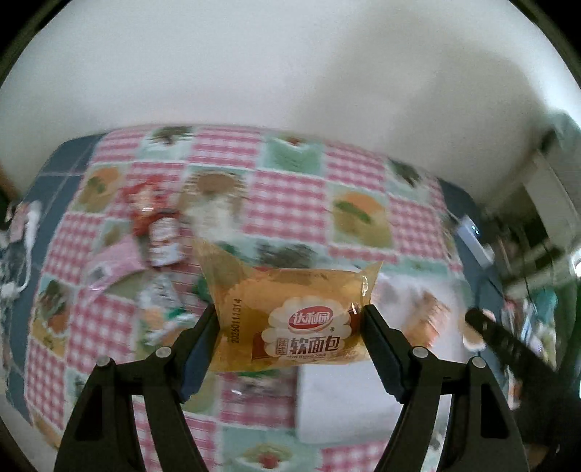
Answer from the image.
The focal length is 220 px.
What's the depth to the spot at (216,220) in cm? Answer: 28.6
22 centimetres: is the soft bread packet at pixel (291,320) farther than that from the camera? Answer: No.
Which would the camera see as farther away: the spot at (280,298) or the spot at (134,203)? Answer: spot at (134,203)
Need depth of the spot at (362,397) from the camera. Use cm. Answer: 22.5
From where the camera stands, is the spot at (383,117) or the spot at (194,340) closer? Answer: spot at (194,340)
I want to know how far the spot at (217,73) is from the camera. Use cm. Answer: 30.2
